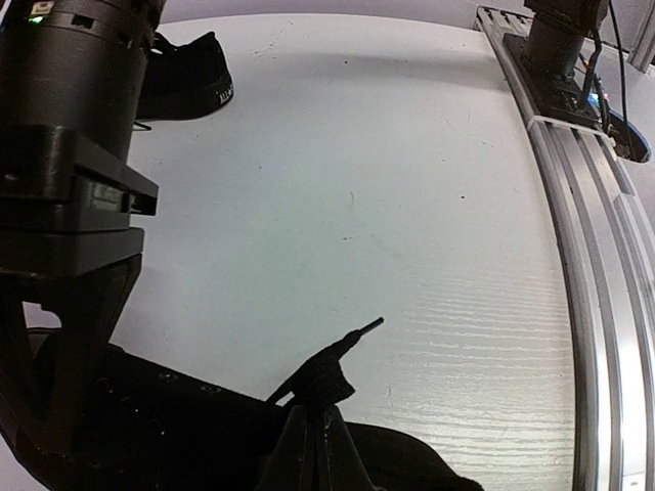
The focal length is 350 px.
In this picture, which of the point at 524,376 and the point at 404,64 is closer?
the point at 524,376

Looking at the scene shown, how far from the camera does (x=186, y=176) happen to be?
0.255m

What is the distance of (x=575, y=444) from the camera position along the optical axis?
0.424 feet

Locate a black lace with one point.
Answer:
(325, 381)

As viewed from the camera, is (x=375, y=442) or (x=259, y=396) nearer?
(x=375, y=442)

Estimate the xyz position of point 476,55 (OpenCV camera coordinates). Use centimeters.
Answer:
(19.7, -23.0, 36.5)

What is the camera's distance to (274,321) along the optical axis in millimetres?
185

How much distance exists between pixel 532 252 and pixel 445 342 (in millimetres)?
92

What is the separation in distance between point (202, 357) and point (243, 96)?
9.88 inches

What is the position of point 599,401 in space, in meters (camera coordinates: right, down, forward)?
(0.152, 0.088, 0.132)

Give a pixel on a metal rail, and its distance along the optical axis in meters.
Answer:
(583, 225), 0.198 meters

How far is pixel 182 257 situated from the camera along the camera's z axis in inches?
8.35

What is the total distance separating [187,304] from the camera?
0.193 m

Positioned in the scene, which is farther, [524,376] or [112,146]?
[524,376]

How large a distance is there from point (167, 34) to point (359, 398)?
0.583 metres

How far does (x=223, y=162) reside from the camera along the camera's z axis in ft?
0.861

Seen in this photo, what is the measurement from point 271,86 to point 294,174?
13.5 centimetres

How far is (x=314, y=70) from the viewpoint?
0.343 m

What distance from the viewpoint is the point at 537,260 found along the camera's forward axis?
19.8 centimetres
